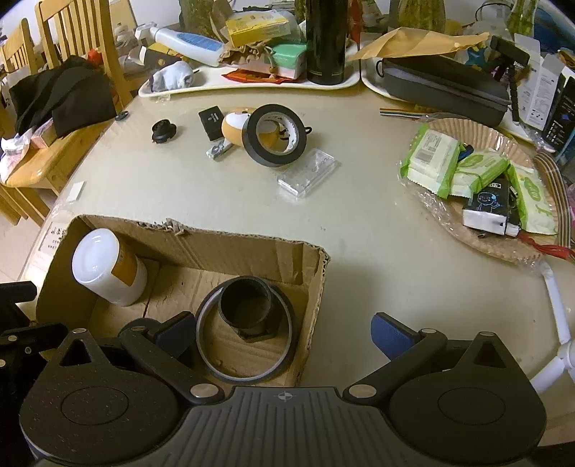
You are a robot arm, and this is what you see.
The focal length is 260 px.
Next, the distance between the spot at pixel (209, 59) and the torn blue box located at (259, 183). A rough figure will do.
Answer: torn blue box not visible
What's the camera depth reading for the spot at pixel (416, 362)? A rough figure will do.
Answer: 7 cm
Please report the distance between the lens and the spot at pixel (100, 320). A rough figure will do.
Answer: 22 cm
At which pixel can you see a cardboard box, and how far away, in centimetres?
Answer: (251, 248), 18 cm
